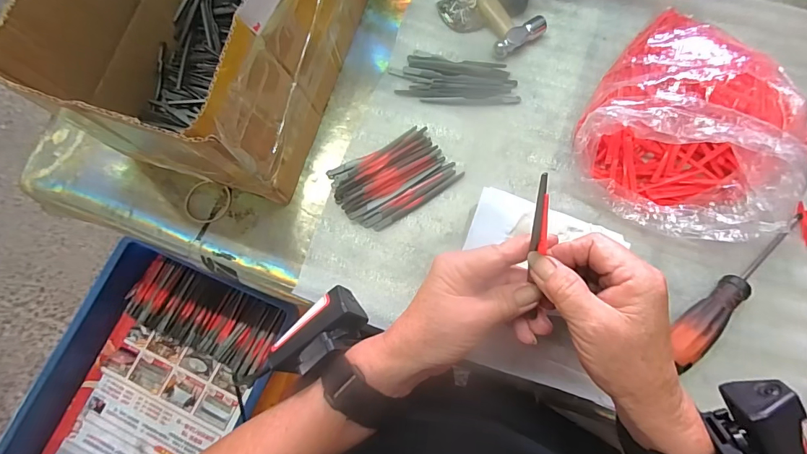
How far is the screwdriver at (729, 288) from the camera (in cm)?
37.4
